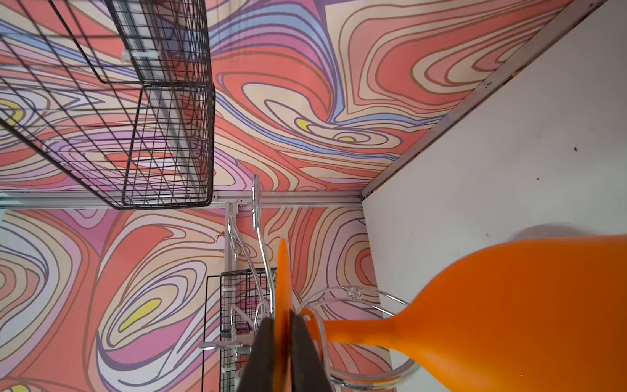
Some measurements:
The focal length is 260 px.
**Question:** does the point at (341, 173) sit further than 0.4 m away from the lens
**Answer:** yes

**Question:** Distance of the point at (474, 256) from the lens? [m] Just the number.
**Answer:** 0.133

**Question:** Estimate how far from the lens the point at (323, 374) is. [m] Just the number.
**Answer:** 0.068

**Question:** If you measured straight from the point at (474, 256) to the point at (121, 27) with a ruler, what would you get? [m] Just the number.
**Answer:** 0.324

